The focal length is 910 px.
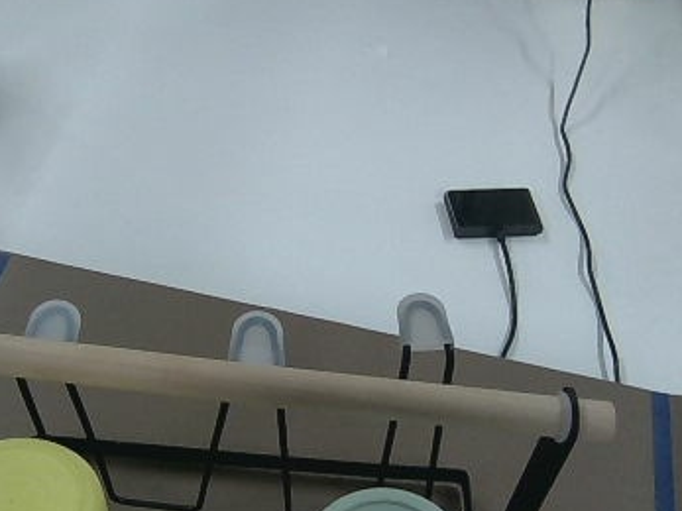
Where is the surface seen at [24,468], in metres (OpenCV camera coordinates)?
(-0.103, 0.069, 0.290)

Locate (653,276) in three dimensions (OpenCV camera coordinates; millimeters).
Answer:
(249, 17, 738)

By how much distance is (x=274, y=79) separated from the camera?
0.857 meters

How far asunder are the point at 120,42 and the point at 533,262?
1.444 feet

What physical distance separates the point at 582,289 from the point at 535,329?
61 mm

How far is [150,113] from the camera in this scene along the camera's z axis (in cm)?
80.8

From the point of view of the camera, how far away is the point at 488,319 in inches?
27.18

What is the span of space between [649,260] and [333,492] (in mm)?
399

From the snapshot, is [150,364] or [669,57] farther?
[669,57]

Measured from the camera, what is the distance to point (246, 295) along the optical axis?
0.682 metres

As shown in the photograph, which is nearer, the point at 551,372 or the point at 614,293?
the point at 551,372

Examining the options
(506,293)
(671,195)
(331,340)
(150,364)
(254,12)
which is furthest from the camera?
(254,12)

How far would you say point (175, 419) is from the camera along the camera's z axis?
0.487 meters

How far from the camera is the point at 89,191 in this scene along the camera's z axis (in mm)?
739

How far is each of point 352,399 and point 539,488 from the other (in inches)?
3.38

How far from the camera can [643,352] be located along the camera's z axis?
2.245 feet

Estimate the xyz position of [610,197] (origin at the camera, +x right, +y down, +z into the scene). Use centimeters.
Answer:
(23.1, -4.9, 79.6)

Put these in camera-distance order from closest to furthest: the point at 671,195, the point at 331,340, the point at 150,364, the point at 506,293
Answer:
the point at 150,364 < the point at 331,340 < the point at 506,293 < the point at 671,195

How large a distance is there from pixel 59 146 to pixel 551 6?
1.746 feet

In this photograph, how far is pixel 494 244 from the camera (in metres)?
0.743

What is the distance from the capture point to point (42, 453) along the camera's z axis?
11.64 inches

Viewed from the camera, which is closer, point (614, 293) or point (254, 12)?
point (614, 293)

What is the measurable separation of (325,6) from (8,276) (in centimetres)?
51.4
